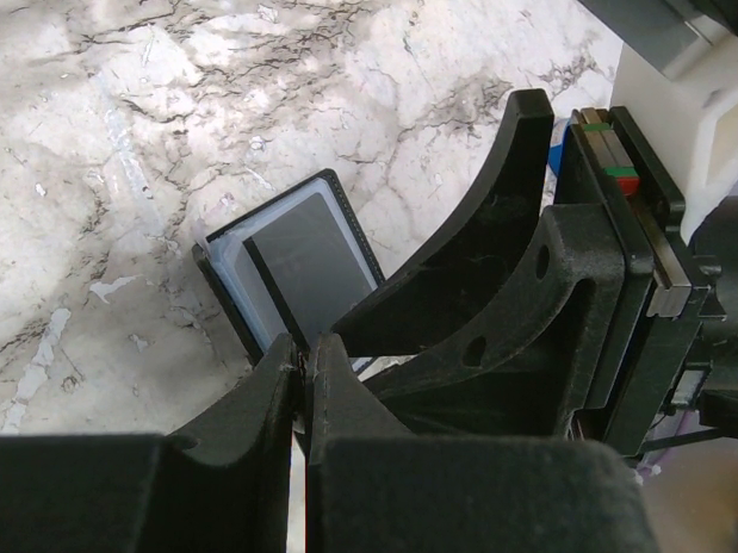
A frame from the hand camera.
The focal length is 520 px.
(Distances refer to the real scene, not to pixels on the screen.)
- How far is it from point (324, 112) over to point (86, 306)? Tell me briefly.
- My estimate is 157 millimeters.
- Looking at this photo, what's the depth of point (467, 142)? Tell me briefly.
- Roughly 356 millimeters.
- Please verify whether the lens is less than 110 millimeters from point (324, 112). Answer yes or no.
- no
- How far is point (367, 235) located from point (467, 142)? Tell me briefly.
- Roughly 115 millimeters in a straight line.
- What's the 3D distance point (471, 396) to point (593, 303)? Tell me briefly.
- About 55 millimeters, straight-line.
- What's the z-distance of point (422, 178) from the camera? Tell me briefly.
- Somewhere near 325 millimeters.
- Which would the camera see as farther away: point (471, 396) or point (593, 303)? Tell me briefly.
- Point (471, 396).
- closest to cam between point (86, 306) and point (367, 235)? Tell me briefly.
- That's point (86, 306).
